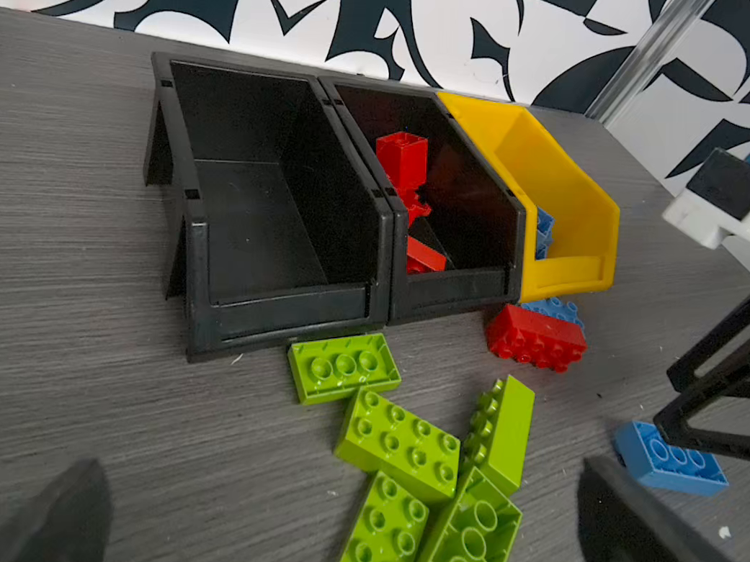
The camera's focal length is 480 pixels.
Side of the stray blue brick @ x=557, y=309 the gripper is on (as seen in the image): left
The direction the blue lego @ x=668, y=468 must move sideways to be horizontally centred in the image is left.
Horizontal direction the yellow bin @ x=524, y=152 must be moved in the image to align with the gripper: left.
